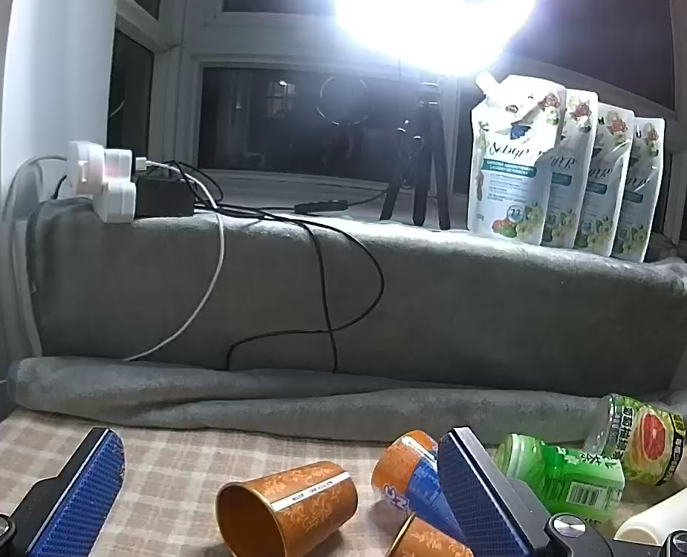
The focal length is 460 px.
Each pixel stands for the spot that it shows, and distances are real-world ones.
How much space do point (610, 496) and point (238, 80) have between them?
117.1 cm

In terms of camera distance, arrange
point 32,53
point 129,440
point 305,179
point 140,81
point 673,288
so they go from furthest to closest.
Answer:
point 305,179 > point 140,81 > point 673,288 > point 32,53 > point 129,440

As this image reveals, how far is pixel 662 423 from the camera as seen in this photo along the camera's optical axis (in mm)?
356

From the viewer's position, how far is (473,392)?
0.447m

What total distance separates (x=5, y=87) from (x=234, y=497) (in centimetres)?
47.7

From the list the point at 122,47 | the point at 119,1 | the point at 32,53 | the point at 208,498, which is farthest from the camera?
the point at 122,47

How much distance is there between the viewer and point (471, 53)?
47.5cm

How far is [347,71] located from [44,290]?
943 mm

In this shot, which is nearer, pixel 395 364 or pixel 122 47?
pixel 395 364

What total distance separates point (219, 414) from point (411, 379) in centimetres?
19.9

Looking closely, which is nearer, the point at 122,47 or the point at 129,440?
the point at 129,440

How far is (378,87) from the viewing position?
1.136m

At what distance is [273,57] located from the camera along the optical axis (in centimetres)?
105.6

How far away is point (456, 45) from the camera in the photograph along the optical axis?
47.2 cm

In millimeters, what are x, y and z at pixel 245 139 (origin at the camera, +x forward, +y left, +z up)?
(1153, 251, 371)

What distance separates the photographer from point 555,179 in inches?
21.81

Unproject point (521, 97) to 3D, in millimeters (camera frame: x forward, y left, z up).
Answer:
(528, -235, 234)

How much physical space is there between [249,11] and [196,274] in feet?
3.016

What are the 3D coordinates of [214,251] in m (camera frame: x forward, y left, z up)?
(0.419, 0.121, 0.026)

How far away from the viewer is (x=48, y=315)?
0.417 meters

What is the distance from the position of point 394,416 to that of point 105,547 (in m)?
0.283

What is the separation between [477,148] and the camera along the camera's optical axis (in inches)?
22.56

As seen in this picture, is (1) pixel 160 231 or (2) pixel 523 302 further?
(2) pixel 523 302
